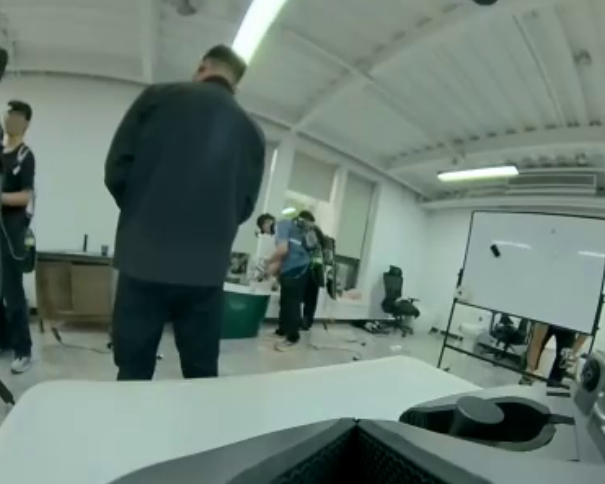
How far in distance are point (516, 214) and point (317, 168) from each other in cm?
271.7

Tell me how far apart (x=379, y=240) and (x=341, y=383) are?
3.582m

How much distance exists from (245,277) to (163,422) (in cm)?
320.0

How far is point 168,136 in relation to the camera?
0.684 m

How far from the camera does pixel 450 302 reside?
370.5 cm

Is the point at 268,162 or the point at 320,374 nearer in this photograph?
the point at 320,374

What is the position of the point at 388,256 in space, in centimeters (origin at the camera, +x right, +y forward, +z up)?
(150.9, 416.9, -22.6)

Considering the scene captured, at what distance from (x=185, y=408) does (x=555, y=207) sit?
4499mm

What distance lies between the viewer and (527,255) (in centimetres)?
146.4

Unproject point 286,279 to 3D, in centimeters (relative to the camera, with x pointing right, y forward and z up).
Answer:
(-17.8, 262.1, -39.2)

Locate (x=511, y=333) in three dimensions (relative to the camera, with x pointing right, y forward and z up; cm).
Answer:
(276.7, 239.1, -111.5)

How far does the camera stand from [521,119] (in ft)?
6.289

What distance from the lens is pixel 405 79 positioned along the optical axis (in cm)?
213.3

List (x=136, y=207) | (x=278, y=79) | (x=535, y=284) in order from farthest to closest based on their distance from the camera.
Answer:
1. (x=278, y=79)
2. (x=535, y=284)
3. (x=136, y=207)

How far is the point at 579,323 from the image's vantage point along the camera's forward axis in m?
0.997

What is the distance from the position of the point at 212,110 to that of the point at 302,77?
2.246 meters

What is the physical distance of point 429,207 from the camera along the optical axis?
427.4 centimetres

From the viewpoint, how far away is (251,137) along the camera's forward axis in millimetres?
859

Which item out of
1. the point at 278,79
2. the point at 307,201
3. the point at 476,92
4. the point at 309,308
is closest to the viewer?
the point at 476,92

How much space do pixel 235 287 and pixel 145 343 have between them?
1971 millimetres

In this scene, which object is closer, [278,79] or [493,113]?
[493,113]

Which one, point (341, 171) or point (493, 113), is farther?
point (341, 171)

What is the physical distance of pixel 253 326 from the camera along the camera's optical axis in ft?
8.577
